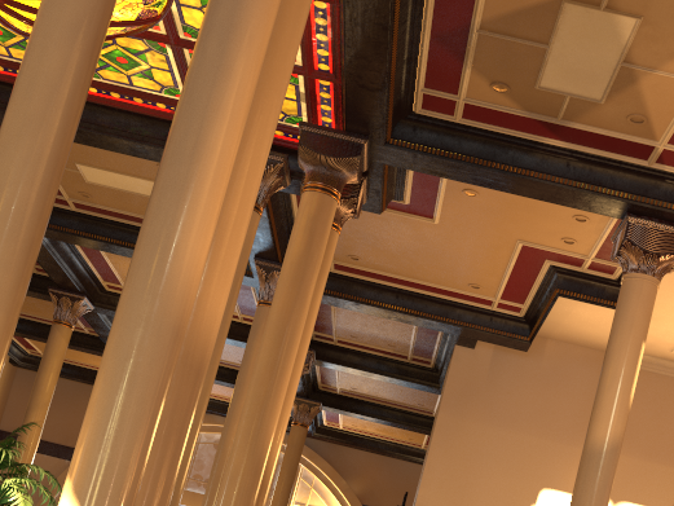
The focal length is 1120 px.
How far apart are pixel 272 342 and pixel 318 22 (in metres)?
2.74

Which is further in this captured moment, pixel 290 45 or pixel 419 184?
pixel 419 184

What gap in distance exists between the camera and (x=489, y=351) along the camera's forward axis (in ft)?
53.9

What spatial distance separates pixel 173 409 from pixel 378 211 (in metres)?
6.57

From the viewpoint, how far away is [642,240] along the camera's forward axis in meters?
10.8

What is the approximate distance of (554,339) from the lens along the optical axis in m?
16.4

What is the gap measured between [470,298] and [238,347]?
7.11m

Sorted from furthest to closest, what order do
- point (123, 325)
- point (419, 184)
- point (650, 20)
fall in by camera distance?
1. point (419, 184)
2. point (650, 20)
3. point (123, 325)

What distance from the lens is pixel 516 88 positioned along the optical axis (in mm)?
9985

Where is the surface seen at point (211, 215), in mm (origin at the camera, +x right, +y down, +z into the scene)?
(-626, -175, 5733)

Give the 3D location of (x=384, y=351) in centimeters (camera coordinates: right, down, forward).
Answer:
(81, 164, 1897)

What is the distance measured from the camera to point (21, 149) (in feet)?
18.9

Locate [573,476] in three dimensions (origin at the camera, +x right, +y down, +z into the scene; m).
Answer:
(3.43, 3.15, 15.76)

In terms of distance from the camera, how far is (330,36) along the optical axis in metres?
9.97

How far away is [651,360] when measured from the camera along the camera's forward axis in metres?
16.1

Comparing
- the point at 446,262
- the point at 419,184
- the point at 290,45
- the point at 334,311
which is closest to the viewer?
the point at 290,45

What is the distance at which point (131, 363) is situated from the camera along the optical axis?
17.6 ft

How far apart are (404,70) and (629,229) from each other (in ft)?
8.81

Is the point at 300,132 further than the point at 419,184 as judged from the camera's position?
No

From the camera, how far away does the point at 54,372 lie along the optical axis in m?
18.9

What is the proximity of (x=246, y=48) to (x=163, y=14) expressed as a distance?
14.5 feet

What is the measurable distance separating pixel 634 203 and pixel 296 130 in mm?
3428
